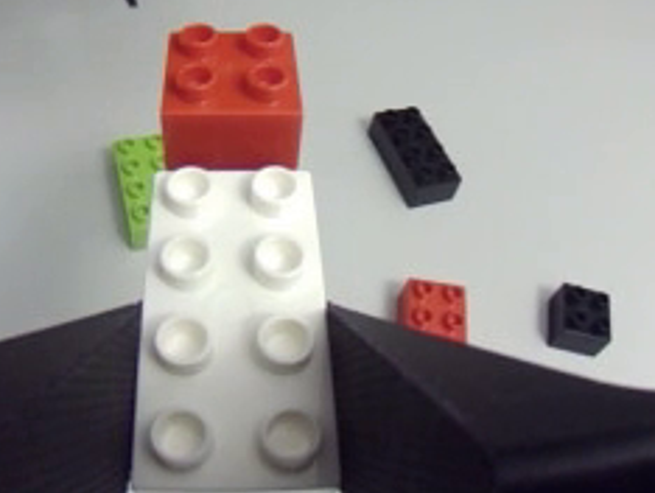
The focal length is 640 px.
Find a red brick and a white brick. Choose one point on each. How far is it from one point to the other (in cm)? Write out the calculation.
Red brick: pixel (233, 99), depth ~ 15.1 cm
White brick: pixel (250, 340), depth ~ 10.6 cm
Offset in the image plane ~ 4.5 cm
Depth offset = 15.1 - 10.6 = 4.5 cm
Straight-line distance = sqrt(offset in the image plane**2 + depth offset**2) = sqrt(4.5**2 + 4.5**2) = 6.4 cm
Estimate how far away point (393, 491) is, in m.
0.06
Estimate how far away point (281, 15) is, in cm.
48.7
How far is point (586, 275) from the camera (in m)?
0.34
